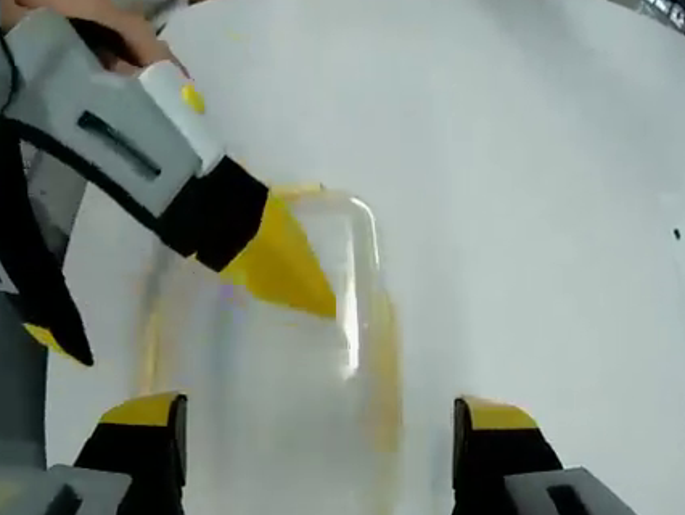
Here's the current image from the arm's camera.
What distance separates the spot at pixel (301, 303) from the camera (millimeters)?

107 mm

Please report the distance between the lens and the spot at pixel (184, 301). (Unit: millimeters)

223 mm

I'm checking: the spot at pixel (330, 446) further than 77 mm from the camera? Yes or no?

Yes

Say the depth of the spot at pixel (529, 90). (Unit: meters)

0.274 m

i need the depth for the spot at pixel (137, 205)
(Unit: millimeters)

75 mm

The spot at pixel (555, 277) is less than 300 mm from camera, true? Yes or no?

Yes

